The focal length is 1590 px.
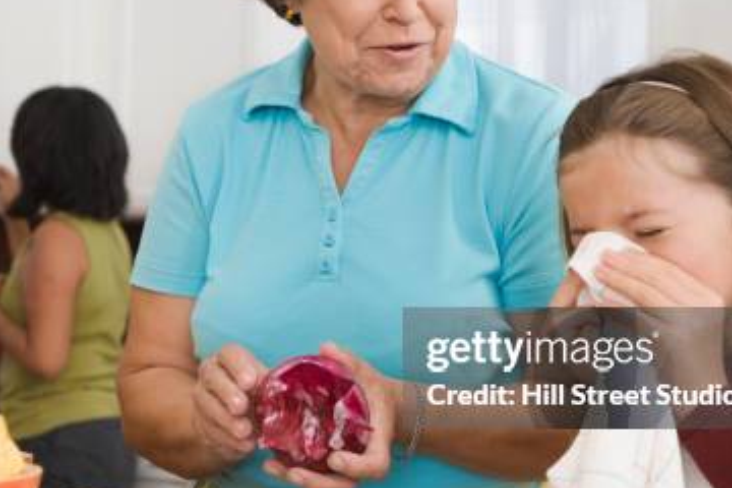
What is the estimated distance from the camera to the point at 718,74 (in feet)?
4.69

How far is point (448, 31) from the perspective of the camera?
157cm

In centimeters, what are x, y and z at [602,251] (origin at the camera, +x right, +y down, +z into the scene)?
(19, 1, 126)

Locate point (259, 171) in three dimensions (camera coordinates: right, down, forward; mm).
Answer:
(-113, -77, 1678)

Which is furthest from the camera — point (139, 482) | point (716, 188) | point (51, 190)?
point (139, 482)

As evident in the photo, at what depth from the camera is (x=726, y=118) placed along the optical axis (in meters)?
1.40

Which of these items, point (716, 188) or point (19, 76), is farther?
point (19, 76)

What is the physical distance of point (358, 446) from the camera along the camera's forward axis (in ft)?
4.39

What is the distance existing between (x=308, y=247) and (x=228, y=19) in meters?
3.06

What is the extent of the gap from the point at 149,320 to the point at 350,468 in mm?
450

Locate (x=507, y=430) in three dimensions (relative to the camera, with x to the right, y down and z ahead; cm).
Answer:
(13, 17, 149)

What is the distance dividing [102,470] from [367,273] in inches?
77.1

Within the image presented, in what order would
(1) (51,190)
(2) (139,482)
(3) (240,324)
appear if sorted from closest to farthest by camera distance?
(3) (240,324) → (1) (51,190) → (2) (139,482)

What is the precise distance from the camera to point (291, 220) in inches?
64.6

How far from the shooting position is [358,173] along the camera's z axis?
1629 mm

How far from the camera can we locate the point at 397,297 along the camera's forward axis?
5.22 ft

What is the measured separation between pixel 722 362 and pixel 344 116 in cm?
58

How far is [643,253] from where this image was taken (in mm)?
1252

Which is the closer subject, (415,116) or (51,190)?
(415,116)

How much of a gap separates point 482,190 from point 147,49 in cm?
333

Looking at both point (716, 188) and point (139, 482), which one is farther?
point (139, 482)

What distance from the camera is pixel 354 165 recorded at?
165cm

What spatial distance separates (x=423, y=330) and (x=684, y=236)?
0.32 m
